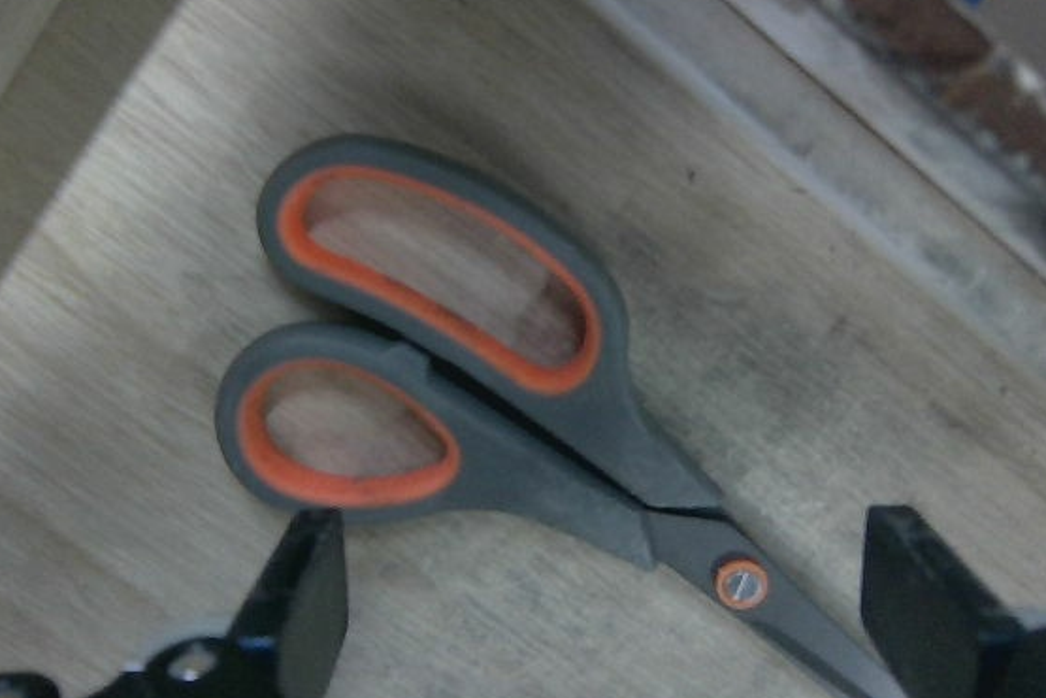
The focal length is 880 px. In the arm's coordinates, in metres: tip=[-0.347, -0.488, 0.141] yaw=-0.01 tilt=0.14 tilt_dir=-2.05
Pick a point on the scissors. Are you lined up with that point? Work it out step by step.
Scissors: pixel (573, 470)
Going straight down, the gripper lands at: (604, 478)
Gap right in the picture ~ -0.006 m
Gap up in the picture ~ 0.002 m
Picture right, in the arm's axes = (cos(yaw), sin(yaw)) = (cos(-0.01), sin(-0.01)) = (1.000, -0.010)
Picture up, in the arm's axes = (-sin(yaw), cos(yaw)) = (0.010, 1.000)
Move = gap right * picture right + gap up * picture up = -0.006 * (1.000, -0.010) + 0.002 * (0.010, 1.000) = (-0.006, 0.002) m
Goal = tip + move = (-0.347, -0.488) + (-0.006, 0.002) = (-0.353, -0.486) m
Distance to move = sqrt((-0.006)**2 + 0.002**2) = 0.006 m
Lined up (within 0.02 m)? 0.006 < 0.02, so yes
